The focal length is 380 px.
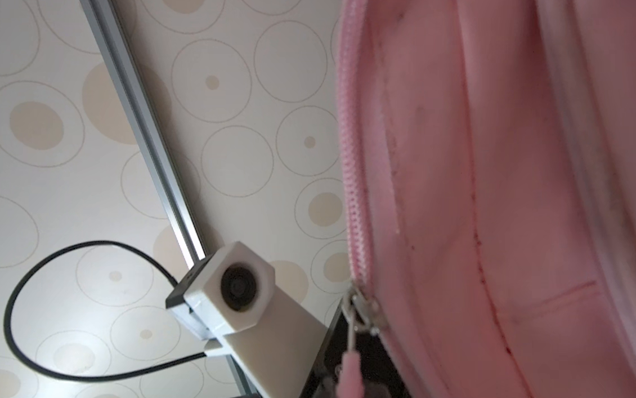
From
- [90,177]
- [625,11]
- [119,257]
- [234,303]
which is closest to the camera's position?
[625,11]

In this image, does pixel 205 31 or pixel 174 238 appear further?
pixel 174 238

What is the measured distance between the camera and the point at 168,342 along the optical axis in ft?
2.177

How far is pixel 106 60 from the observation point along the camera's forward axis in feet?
1.567

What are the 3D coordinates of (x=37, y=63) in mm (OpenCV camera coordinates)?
(-341, -155, 491)

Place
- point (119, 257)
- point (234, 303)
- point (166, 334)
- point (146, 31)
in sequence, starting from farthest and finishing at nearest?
1. point (166, 334)
2. point (119, 257)
3. point (146, 31)
4. point (234, 303)

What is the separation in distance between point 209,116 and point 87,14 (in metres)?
0.171

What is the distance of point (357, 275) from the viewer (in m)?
0.079

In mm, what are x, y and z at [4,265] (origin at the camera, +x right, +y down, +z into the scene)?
(-438, 86, 572)

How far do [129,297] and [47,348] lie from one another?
0.144 meters

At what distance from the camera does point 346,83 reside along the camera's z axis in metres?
0.074

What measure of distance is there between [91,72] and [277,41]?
0.238 meters

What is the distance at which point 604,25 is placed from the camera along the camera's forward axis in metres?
0.066

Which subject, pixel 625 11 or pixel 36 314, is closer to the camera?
pixel 625 11

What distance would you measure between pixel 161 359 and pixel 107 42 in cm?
47.4

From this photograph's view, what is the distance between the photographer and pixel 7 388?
2.100 ft

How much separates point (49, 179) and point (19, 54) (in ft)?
0.487

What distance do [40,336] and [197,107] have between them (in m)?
0.414

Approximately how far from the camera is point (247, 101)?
55.0 centimetres

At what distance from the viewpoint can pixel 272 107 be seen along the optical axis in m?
0.559

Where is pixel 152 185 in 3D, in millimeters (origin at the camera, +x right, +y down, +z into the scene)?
(-235, -19, 568)

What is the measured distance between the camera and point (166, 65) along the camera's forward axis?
515 millimetres

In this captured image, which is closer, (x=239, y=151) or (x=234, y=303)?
(x=234, y=303)
